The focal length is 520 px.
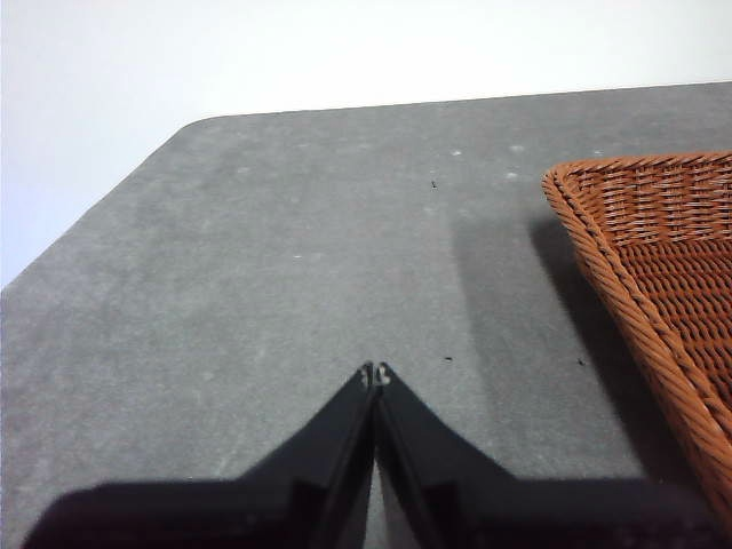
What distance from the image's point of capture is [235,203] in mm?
504

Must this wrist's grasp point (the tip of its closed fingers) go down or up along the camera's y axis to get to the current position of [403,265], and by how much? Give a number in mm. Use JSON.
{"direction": "up", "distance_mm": 37}

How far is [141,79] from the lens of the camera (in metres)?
0.725

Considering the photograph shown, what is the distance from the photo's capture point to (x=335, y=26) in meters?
0.682

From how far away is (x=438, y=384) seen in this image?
0.938ft

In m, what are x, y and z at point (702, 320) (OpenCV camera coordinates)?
(0.186, 0.026, 0.297)

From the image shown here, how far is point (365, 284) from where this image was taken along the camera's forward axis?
0.372 m

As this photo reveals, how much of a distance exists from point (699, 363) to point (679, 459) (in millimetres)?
58

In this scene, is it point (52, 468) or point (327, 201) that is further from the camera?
point (327, 201)

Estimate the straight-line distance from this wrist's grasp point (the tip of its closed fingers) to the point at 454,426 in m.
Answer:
0.151

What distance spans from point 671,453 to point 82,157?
2.701 ft

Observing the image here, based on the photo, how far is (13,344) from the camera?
345 mm

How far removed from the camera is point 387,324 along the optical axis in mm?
332

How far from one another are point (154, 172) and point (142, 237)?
16.9 centimetres

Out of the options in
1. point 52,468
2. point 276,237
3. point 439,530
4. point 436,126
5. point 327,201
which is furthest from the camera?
point 436,126

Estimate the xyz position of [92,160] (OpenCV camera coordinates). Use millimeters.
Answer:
(-421, -171, 778)

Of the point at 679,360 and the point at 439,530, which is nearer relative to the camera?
the point at 439,530

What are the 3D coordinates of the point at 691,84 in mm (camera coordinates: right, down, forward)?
(425, -257, 700)

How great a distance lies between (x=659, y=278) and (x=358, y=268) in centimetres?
20.2

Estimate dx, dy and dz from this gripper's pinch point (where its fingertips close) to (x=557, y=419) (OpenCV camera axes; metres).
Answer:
(0.090, 0.042, 0.138)

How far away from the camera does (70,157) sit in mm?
775

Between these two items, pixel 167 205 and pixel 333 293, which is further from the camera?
pixel 167 205

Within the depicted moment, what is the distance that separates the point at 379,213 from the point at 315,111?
1.125 ft

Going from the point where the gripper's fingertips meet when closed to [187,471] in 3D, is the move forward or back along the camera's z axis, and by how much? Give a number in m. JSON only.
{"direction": "forward", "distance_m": 0.128}

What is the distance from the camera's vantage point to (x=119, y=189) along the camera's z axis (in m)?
0.559

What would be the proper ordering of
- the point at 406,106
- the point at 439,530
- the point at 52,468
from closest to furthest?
the point at 439,530
the point at 52,468
the point at 406,106

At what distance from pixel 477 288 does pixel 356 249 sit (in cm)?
10.7
